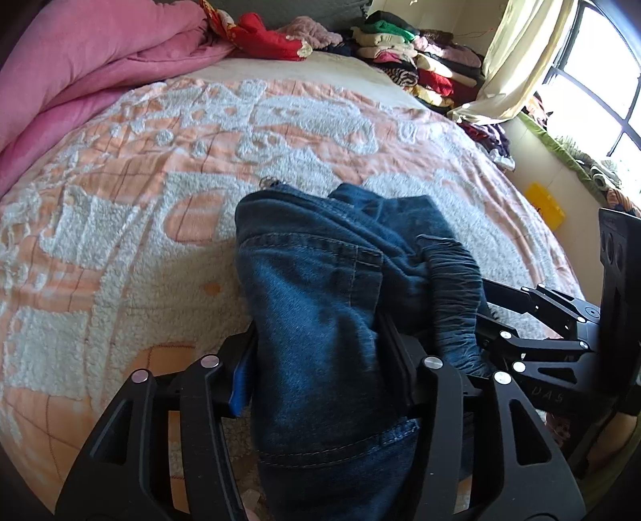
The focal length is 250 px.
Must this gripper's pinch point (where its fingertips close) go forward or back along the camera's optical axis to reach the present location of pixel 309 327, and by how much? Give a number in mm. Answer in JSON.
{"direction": "back", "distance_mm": 38}

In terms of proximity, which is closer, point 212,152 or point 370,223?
point 370,223

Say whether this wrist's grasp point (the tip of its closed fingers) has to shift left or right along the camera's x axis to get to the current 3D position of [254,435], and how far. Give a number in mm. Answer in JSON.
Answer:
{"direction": "left", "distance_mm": 23}

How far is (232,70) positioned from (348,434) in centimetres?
76.1

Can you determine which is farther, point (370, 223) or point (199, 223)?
point (199, 223)

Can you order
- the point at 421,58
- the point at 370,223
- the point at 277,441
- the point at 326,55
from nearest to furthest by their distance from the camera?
the point at 277,441, the point at 370,223, the point at 326,55, the point at 421,58

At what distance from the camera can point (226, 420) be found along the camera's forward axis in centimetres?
9.7

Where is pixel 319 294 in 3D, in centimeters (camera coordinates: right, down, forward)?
(0.0, 1.6, 10.4)

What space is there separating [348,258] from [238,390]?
7.2 centimetres

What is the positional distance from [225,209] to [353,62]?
1.33 metres

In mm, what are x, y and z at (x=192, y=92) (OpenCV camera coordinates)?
(-209, -267, 299)

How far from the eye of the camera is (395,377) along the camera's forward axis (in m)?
0.08

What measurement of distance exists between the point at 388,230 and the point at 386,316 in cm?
5.6

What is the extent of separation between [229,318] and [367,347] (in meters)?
0.08

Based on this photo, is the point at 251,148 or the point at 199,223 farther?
the point at 251,148

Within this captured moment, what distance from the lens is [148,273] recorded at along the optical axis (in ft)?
0.44

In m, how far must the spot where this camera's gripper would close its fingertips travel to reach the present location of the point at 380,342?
0.04

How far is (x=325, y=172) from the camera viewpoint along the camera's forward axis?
0.24 m

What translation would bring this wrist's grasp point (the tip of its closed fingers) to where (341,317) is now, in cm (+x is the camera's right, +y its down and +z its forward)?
(0.9, -1.0, -3.2)

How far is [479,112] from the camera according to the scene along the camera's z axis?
3.761 feet

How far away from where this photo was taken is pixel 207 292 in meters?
0.14

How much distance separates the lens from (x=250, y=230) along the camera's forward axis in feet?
0.39

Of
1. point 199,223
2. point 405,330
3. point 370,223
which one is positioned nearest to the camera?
point 405,330

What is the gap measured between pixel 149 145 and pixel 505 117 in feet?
5.84

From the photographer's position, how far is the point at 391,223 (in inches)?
7.26

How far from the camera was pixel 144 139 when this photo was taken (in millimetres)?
205

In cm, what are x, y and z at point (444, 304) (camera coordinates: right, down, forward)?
(6.0, 2.4, 10.6)
